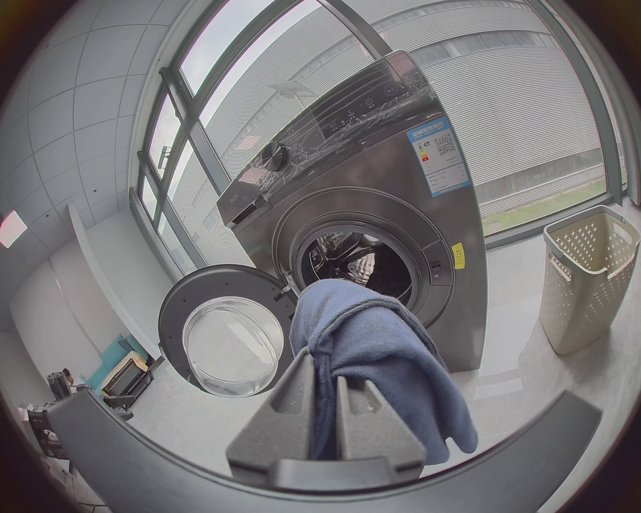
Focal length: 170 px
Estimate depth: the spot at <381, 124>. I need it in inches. around 8 inches
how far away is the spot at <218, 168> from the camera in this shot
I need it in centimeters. around 128 centimeters
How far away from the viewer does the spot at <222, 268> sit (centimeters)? around 42 centimeters
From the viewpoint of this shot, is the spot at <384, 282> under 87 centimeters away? yes
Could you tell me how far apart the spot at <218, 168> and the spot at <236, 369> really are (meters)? around 1.53 meters
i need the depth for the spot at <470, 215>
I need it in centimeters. around 23 centimeters
